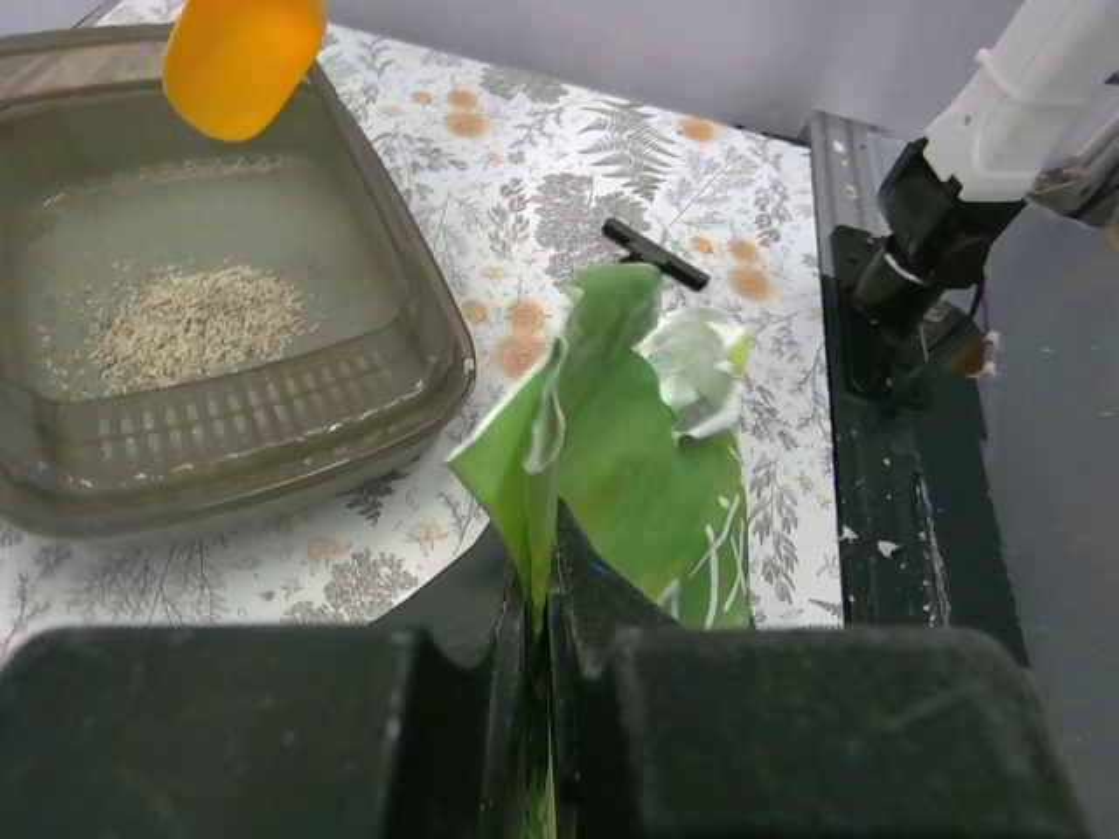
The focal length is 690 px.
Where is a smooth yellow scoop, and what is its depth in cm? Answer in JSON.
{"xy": [238, 56], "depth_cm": 35.2}
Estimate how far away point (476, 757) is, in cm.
5.4
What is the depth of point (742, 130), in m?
0.715
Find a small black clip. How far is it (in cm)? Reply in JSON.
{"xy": [635, 249], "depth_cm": 57.1}
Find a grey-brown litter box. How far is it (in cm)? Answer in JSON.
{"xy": [118, 196], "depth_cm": 51.4}
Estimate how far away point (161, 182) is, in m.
0.529
